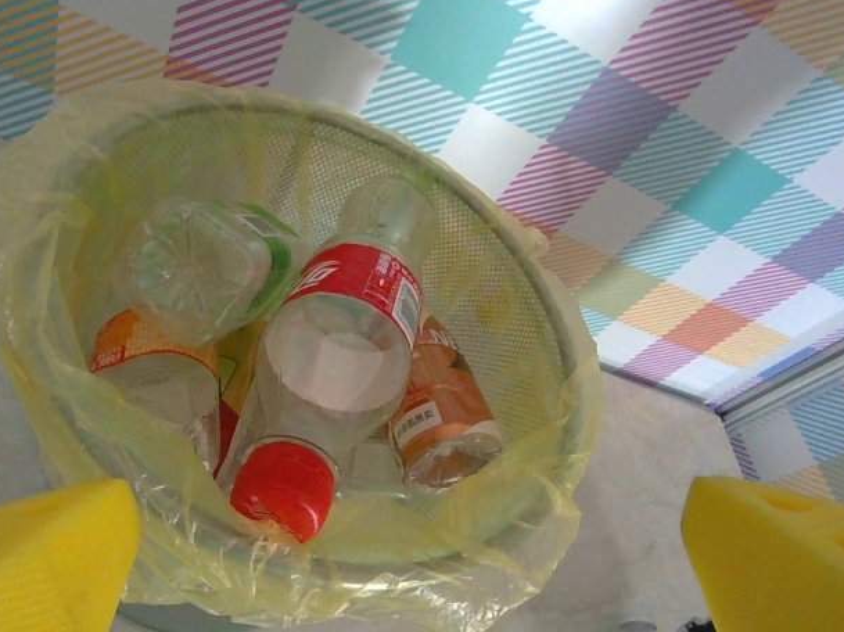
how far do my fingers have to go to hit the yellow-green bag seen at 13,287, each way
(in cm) left by 12.3 cm, up by 0.2 cm, forward by 8.6 cm
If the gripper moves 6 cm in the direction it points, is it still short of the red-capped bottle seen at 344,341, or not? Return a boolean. true
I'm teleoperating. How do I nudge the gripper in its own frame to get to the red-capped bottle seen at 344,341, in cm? left by 2.4 cm, down by 3.4 cm, forward by 11.5 cm
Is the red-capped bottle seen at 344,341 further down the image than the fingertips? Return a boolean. false
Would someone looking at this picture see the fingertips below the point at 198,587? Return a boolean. false
